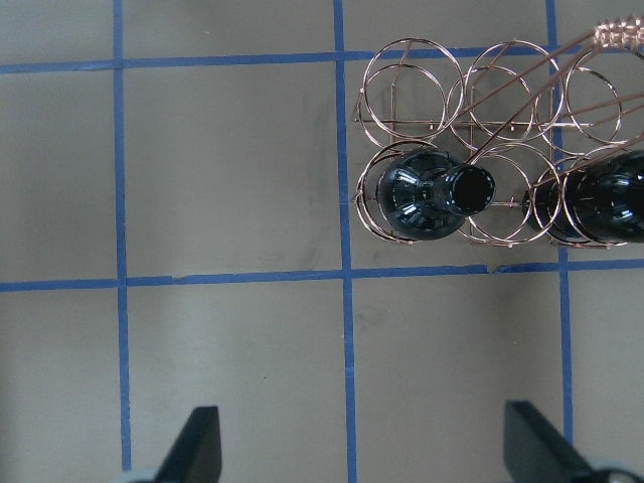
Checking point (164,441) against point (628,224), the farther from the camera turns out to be point (164,441).
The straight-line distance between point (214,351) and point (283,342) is 2.9 inches.
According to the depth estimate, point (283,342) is 20.0 inches from the camera.
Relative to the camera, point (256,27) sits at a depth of 20.1 inches.
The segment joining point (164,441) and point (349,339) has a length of 9.0 inches.
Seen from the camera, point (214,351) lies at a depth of 20.0 inches.
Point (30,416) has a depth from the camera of 20.0 inches.
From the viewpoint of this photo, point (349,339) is 20.0 inches away.
